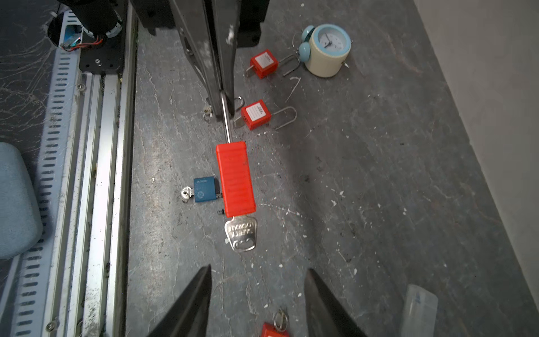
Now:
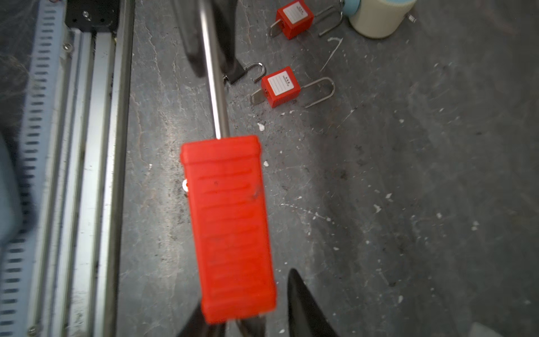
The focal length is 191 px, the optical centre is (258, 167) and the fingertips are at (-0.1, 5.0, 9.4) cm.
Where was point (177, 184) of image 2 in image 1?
[176, 193]
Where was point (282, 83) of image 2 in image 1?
[257, 112]
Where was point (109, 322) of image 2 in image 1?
[119, 314]
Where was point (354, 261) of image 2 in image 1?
[319, 244]
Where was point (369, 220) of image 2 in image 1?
[328, 212]
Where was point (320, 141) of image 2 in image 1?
[288, 154]
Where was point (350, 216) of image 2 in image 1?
[314, 210]
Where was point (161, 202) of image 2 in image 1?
[163, 208]
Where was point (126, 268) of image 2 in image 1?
[133, 266]
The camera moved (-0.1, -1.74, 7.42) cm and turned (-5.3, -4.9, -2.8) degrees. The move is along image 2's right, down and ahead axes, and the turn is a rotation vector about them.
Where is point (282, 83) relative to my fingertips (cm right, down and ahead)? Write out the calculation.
Same point in image 1: (257, 112)
Lens distortion: small
Without the rotation = (257, 112) rotated by (5.3, 4.9, 2.8) degrees = (277, 92)
Disparity in y = 92 − 83 = 9 px, too small to triangulate
Depth by eye ≈ 27.0 cm
Right of the camera ≈ 3.5 cm
Down from the camera ≈ -11.2 cm
From the fingertips = (right, down, depth) − fingertips = (3.5, -11.2, 27.0) − (-0.1, 5.0, 9.4) = (3.6, -16.2, 17.6) cm
Between the fingers? no
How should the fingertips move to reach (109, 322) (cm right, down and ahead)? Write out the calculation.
Same point in image 1: (119, 314)
Lens distortion: small
Without the rotation = (119, 314) rotated by (5.3, 4.9, 2.8) degrees = (144, 275)
Disparity in y = 275 − 322 = -47 px
Pixels from centre = 275 − 167 = 108 px
Depth = (focal length × move down − pixels from centre × move ahead) ÷ disparity = (191 × (-1.74) − 108 × 7.42) ÷ (-47) = (-332.34 − 801.36) ÷ (-47) = -1133.7 ÷ (-47) = 24.1 cm
Right of the camera ≈ -18.9 cm
Down from the camera ≈ 18.5 cm
From the fingertips = (right, down, depth) − fingertips = (-18.9, 18.5, 24.1) − (-0.1, 5.0, 9.4) = (-18.8, 13.5, 14.7) cm
Between the fingers? no
